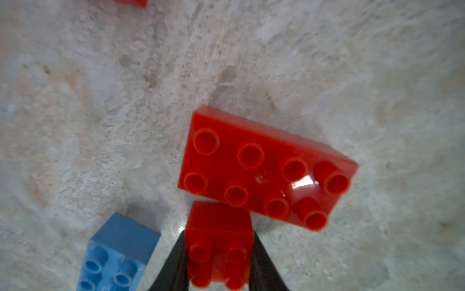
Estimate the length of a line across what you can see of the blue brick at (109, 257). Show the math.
True size ≈ 3.1 cm
Opposite edges: (87, 247), (143, 273)
Size in pixels = √((143 − 87)² + (273 − 247)²) = 62 px
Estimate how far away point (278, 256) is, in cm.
10.1
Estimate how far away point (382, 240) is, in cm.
9.2
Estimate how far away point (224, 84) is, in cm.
7.3
